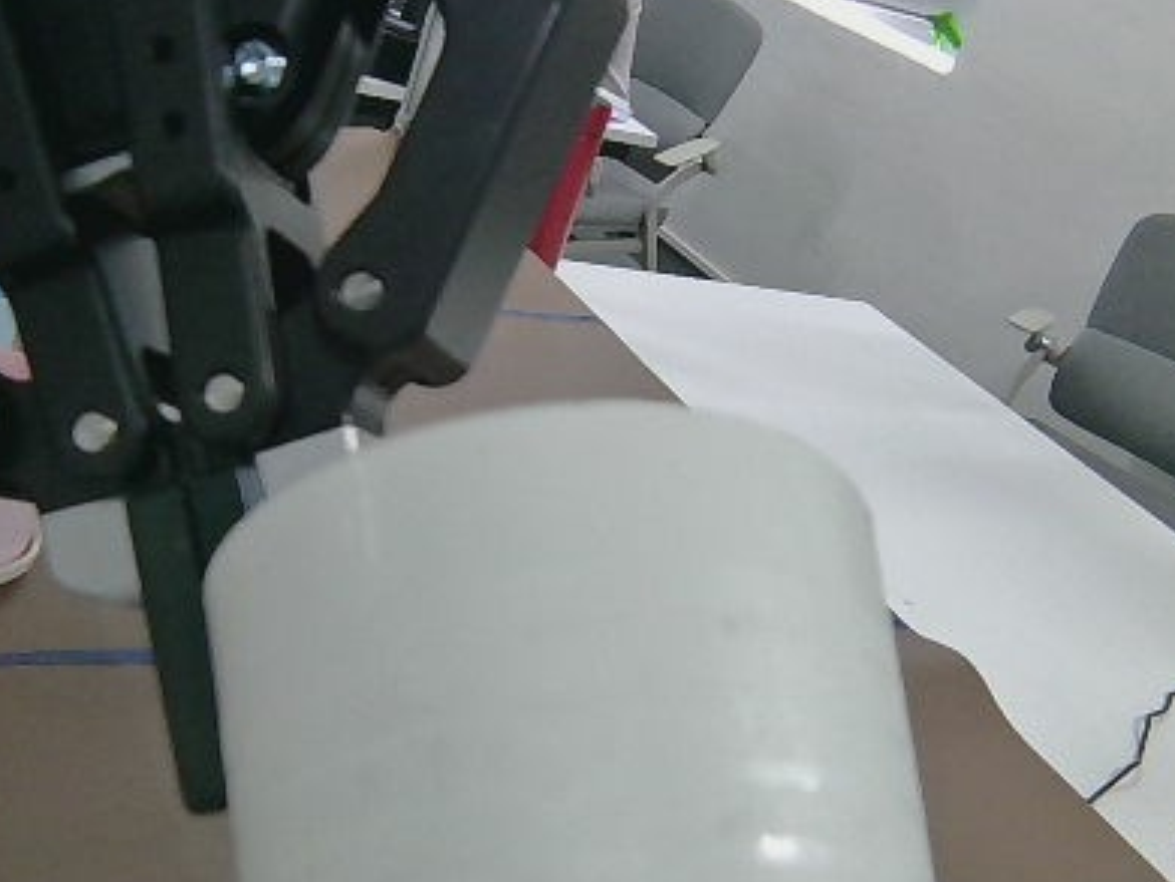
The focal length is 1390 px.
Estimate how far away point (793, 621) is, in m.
0.134
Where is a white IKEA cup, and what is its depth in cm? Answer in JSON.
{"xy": [579, 808], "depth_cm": 12.1}
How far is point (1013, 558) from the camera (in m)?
1.262
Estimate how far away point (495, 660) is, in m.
0.125
